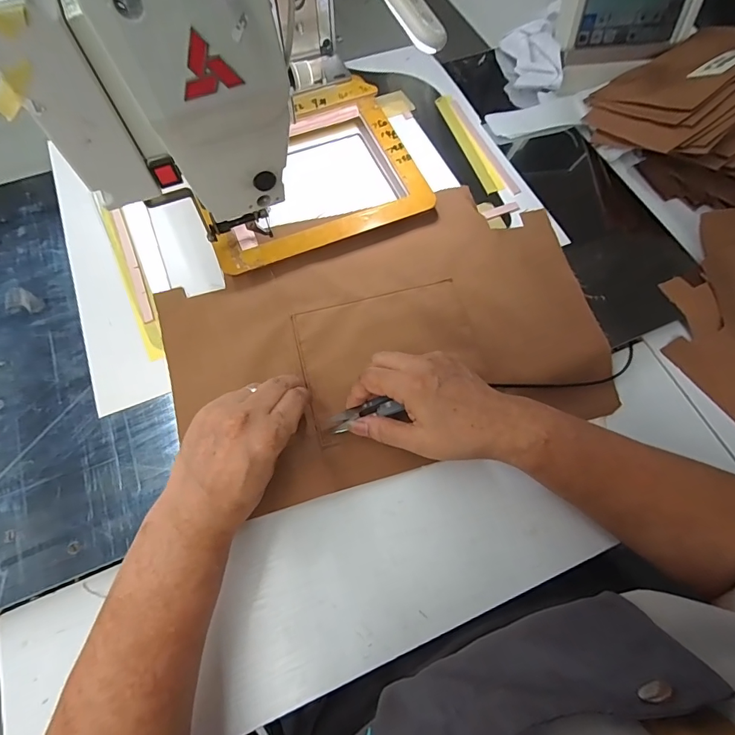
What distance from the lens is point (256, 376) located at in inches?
15.28

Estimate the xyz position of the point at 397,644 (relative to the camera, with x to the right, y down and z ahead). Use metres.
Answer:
(0.023, 0.216, 0.323)

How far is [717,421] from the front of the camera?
1.284ft

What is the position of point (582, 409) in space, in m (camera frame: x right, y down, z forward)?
(0.205, 0.040, 0.395)

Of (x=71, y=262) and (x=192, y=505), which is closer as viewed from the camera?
(x=192, y=505)

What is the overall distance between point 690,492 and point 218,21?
16.40 inches

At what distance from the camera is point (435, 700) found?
217 mm

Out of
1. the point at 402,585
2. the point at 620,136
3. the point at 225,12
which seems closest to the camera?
the point at 225,12

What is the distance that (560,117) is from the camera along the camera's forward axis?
1.721 ft

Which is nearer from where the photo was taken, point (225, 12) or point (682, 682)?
point (682, 682)

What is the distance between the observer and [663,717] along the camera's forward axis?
0.182 meters

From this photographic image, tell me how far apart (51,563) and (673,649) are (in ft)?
1.365

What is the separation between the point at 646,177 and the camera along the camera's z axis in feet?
1.693

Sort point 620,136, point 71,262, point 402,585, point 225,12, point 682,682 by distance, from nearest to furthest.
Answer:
1. point 682,682
2. point 225,12
3. point 402,585
4. point 71,262
5. point 620,136

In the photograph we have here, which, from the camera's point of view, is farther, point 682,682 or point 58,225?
point 58,225

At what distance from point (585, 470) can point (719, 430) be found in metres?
0.201

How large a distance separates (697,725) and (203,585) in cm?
26.4

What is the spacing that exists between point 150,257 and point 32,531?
271 millimetres

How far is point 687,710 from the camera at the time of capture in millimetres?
180

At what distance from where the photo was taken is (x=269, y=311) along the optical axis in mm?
414

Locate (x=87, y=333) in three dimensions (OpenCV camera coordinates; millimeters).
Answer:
(-274, -33, 406)

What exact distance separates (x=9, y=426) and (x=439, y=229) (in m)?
0.450

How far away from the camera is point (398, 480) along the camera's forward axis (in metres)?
0.374
